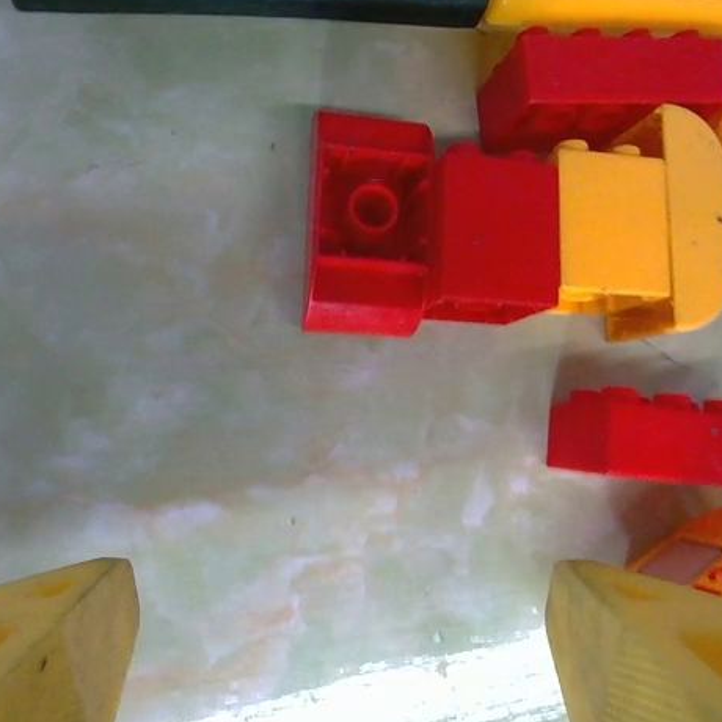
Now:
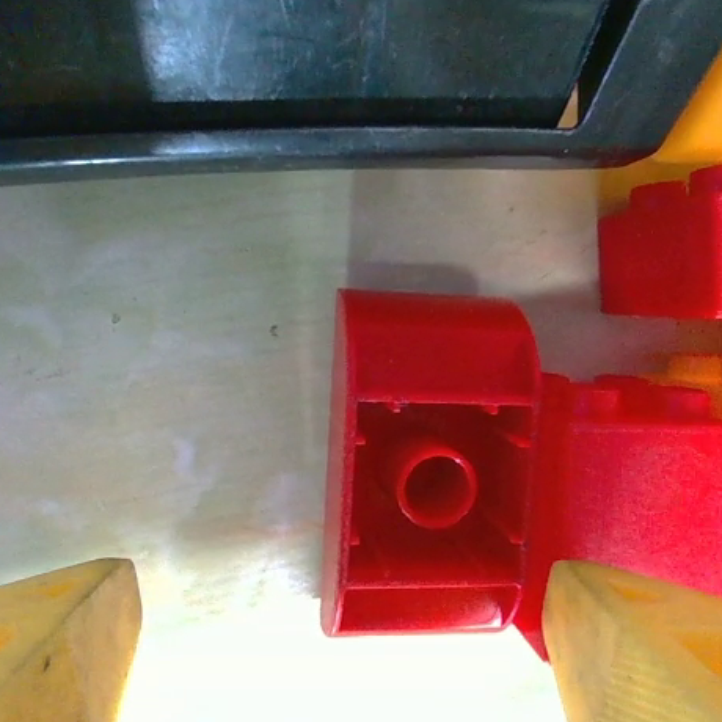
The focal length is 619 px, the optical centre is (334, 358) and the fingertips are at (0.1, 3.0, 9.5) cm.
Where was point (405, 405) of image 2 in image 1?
[352, 153]
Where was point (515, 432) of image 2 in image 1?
[420, 181]
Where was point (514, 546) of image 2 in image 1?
[423, 245]
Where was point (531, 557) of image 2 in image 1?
[433, 252]
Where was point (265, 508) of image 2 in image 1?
[265, 260]
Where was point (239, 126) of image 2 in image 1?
out of view
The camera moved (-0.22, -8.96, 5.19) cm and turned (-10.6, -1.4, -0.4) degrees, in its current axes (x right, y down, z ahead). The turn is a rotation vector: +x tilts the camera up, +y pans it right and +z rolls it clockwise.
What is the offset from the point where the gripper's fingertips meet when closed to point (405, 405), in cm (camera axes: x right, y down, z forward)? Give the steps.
In image 1: (352, 153)
Lens distortion: small
With the camera's turn undone = (352, 153) rotated by (10.6, 1.4, 0.4) degrees = (371, 16)
Disparity in y = 16 − 405 = -389 px
Pixels from centre = 16 − 358 = -342 px
Depth = (focal length × move down − pixels from centre × move ahead) ÷ disparity = (619 × (-8.96) − (-342) × 5.19) ÷ (-389) = (-5546.24 − (-1774.98)) ÷ (-389) = -3771.26 ÷ (-389) = 9.7 cm
Right of the camera = (x − centre x) × depth ÷ focal length = (405 − 334) × 9.7 ÷ 619 = 1.1 cm
Down from the camera = (y − centre y) × depth ÷ focal length = (405 − 358) × 9.7 ÷ 619 = 0.7 cm
From the fingertips = (right, down, depth) − fingertips = (1.1, 0.7, 9.7) − (0.1, 3.0, 9.5) = (1.0, -2.3, 0.2) cm
Is that point where the fingertips would close? no
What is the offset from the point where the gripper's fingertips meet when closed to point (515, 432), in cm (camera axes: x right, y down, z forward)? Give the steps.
In image 1: (420, 181)
Lens distortion: small
With the camera's turn undone = (420, 181) rotated by (10.6, 1.4, 0.4) degrees = (444, 48)
Disparity in y = 48 − 432 = -384 px
Pixels from centre = 48 − 358 = -310 px
Depth = (focal length × move down − pixels from centre × move ahead) ÷ disparity = (619 × (-8.96) − (-310) × 5.19) ÷ (-384) = (-5546.24 − (-1608.9)) ÷ (-384) = -3937.34 ÷ (-384) = 10.3 cm
Right of the camera = (x − centre x) × depth ÷ focal length = (515 − 334) × 10.3 ÷ 619 = 3.0 cm
Down from the camera = (y − centre y) × depth ÷ focal length = (432 − 358) × 10.3 ÷ 619 = 1.2 cm
From the fingertips = (right, down, depth) − fingertips = (3.0, 1.2, 10.3) − (0.1, 3.0, 9.5) = (2.9, -1.8, 0.8) cm
Is that point where the fingertips would close? no
